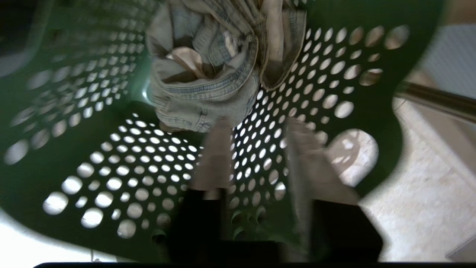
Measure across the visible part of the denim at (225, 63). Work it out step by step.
Real size: about 19.2 cm
Edge pixels: (151, 68), (268, 61)
Size in the image = sqrt((268 - 151)^2 + (68 - 61)^2) = 117 px
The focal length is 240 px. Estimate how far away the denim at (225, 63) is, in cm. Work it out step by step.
Distance from the camera = focal length * real size / size in the image = 240 * 19.2 / 117 = 39.4 cm
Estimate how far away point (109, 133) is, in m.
0.391
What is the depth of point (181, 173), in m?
0.427
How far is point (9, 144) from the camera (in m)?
0.215
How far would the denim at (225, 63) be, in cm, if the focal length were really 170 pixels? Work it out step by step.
Distance from the camera = focal length * real size / size in the image = 170 * 19.2 / 117 = 27.9 cm
